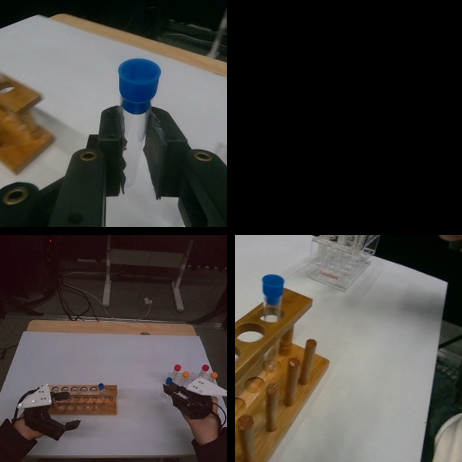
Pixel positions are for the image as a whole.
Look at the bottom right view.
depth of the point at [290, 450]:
7.8 inches.
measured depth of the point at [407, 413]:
10.2 inches.
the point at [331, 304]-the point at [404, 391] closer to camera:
The point at [404, 391].
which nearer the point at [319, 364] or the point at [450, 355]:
The point at [319, 364].
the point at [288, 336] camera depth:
9.4 inches.
